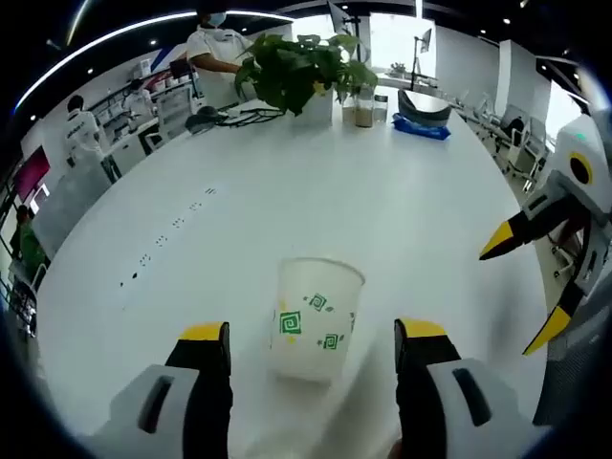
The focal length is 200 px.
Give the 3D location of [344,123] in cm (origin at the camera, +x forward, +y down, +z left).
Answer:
(53.6, -31.1, -9.9)

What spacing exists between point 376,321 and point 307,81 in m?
0.511

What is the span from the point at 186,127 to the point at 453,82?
4.025m

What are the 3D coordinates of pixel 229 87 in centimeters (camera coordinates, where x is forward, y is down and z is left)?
(93.2, -85.7, 49.8)

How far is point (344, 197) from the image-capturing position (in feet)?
0.973

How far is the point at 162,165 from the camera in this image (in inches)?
18.88

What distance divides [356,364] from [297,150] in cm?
40.5

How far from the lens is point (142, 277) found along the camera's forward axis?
0.699 feet

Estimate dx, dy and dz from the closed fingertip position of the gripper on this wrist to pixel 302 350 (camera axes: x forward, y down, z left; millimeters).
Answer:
(-13, 26, 3)

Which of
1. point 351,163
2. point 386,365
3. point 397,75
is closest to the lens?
point 386,365

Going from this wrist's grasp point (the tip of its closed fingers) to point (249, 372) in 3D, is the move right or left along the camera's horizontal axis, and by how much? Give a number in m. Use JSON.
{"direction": "left", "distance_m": 0.053}

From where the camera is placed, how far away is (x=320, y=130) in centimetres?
50.0

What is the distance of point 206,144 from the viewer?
0.529 metres

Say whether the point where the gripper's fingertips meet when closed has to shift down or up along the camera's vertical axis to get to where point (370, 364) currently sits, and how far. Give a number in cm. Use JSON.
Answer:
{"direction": "down", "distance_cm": 6.8}

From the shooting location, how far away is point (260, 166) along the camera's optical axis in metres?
0.381

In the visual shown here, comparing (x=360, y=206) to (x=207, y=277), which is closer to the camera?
(x=207, y=277)

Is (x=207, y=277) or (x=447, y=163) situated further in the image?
(x=447, y=163)

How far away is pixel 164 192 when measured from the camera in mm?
361

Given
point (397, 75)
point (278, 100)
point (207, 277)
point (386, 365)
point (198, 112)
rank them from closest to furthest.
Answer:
1. point (386, 365)
2. point (207, 277)
3. point (278, 100)
4. point (198, 112)
5. point (397, 75)

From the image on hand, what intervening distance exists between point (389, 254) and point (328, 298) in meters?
0.124

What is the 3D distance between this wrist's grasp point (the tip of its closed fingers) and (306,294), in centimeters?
0.9

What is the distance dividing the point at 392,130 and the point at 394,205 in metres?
0.347

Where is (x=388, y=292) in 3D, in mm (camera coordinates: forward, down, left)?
(190, 65, -79)

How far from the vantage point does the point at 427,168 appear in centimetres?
34.9

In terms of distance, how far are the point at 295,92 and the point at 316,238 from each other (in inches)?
15.72

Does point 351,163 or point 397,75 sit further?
point 397,75

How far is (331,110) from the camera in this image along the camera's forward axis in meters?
0.524
